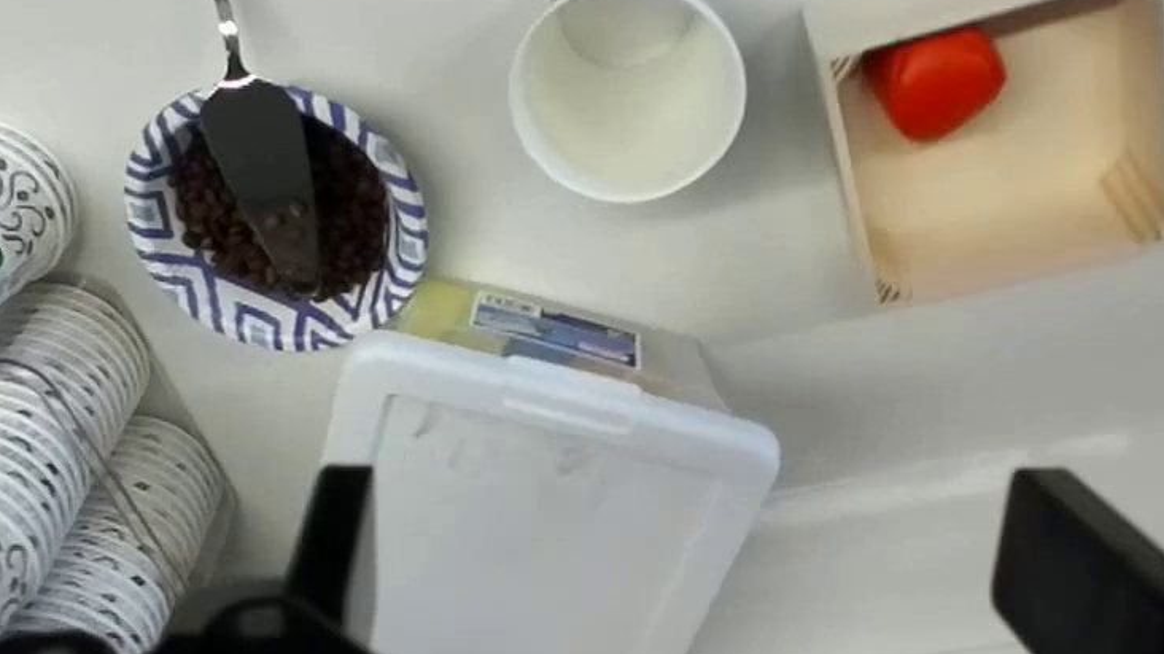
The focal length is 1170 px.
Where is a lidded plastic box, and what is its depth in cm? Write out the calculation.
Location: (535, 497)
Edges: (328, 429), (708, 610)
Size in the image = sqrt((708 - 328)^2 + (610 - 429)^2) = 421 px
Physical size ≈ 20.7 cm
Depth = focal length * physical size / size in the image = 1170 * 20.7 / 421 = 57.5 cm
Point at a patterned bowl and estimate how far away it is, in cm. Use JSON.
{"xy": [186, 258], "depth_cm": 60.9}
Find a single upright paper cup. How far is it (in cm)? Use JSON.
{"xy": [630, 102], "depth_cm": 51.0}
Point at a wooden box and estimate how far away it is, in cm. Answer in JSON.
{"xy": [1002, 148], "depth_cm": 54.4}
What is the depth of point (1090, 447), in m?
0.634
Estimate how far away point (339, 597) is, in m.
0.126
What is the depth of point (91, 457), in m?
0.592
